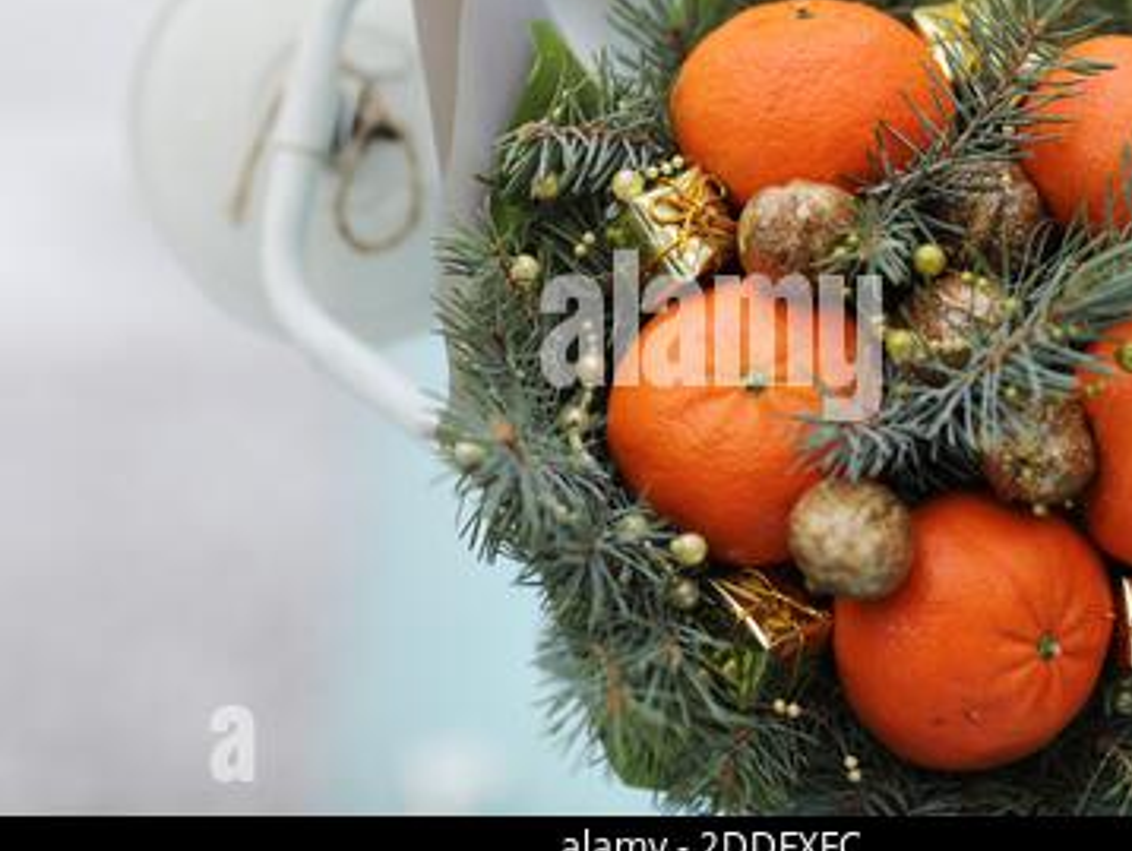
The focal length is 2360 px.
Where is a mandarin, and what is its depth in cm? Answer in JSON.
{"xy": [728, 412], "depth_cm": 53.1}
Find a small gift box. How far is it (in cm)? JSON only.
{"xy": [776, 612], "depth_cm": 55.2}
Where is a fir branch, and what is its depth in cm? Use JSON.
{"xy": [1010, 355], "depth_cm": 52.0}
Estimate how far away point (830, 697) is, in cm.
57.5
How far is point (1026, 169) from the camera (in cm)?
56.2
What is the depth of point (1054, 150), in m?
0.56
